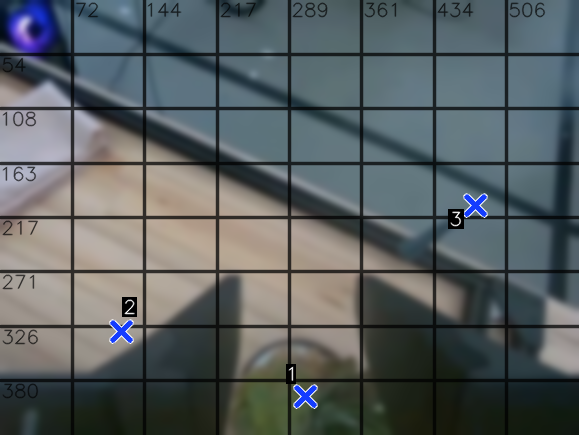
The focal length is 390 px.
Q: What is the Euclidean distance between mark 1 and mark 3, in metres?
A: 1.583 m.
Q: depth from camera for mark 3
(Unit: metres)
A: 1.661 m.
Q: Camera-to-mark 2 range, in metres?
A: 0.352 m.
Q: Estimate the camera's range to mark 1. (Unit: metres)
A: 0.285 m.
